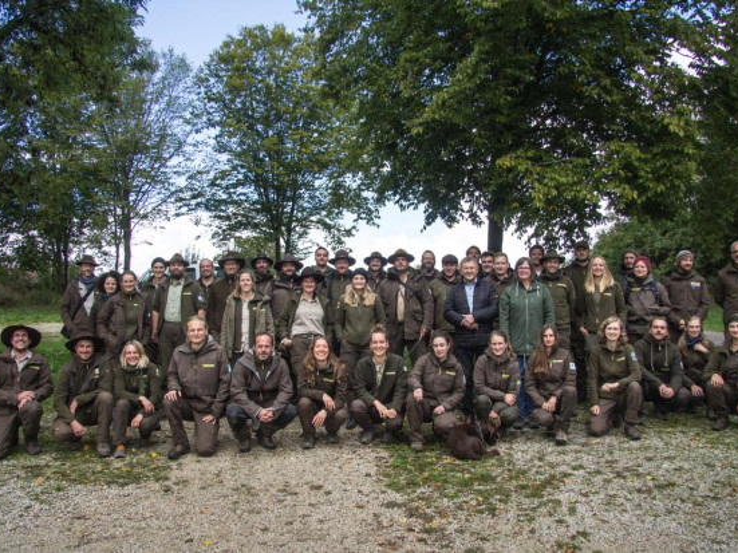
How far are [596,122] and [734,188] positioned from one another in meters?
3.75

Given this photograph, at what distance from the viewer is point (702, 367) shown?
7.53 meters

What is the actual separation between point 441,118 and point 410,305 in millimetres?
5325

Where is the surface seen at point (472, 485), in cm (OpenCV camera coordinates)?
(90, 182, 502)

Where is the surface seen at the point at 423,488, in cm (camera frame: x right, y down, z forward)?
(47, 182, 498)

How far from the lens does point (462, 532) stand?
4092 millimetres

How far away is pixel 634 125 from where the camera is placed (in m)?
12.5

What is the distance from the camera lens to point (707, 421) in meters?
7.14

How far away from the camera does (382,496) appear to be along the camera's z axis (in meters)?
4.82

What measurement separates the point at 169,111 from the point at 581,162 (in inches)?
916

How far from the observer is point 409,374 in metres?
6.66

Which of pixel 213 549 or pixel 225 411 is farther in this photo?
pixel 225 411

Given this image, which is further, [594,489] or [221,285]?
[221,285]

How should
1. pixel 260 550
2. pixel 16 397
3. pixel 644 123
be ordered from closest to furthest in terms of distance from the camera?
pixel 260 550 < pixel 16 397 < pixel 644 123

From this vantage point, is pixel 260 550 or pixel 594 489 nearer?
pixel 260 550

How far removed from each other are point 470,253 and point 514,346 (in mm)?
2052

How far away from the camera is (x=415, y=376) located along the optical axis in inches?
255

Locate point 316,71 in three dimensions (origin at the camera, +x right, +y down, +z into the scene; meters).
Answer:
(-1.34, -5.29, 14.95)

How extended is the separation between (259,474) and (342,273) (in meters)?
3.48

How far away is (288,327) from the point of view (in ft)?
25.4

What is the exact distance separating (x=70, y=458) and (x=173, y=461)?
43.4 inches

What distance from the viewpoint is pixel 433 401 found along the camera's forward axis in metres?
6.45

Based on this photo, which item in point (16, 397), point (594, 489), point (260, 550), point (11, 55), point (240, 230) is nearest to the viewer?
point (260, 550)
